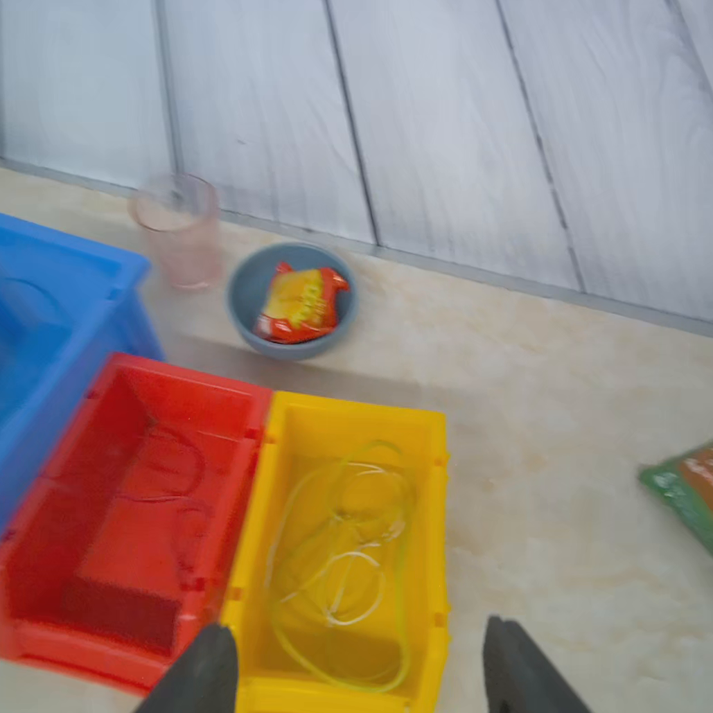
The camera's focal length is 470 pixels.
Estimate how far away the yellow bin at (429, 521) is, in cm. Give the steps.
True span ~ 11.8 cm
Opposite edges: (237, 552), (446, 582)
Span in the image = sqrt((446 - 237)**2 + (582 - 552)**2) = 211 px
Depth = focal length * true span / span in the image = 470 * 11.8 / 211 = 26.3 cm
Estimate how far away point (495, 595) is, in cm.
33.6
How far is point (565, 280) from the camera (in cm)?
48.6
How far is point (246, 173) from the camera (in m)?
0.49
